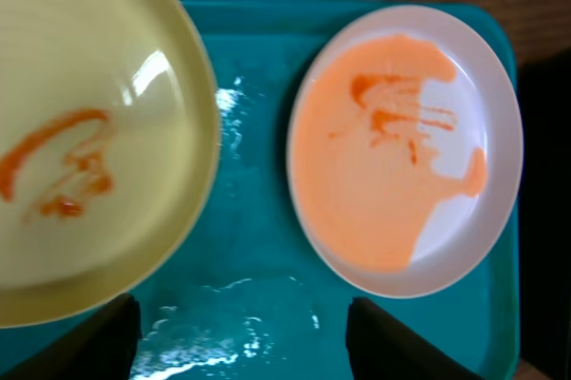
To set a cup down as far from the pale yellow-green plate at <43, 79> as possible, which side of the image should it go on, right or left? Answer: right
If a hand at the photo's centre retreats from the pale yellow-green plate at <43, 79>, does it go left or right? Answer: right
